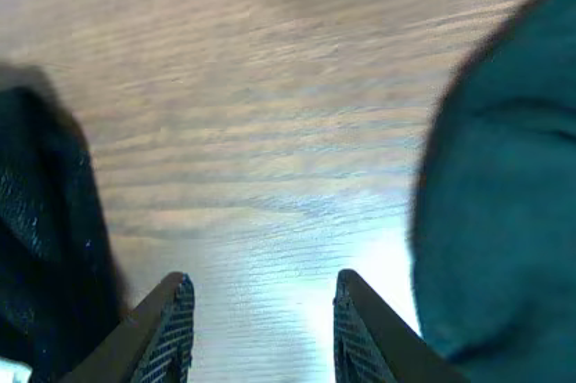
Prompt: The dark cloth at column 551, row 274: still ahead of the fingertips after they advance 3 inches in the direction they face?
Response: Yes.

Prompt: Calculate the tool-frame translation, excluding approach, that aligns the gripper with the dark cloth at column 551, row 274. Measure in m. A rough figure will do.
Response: 0.16 meters right and 0.10 meters down.

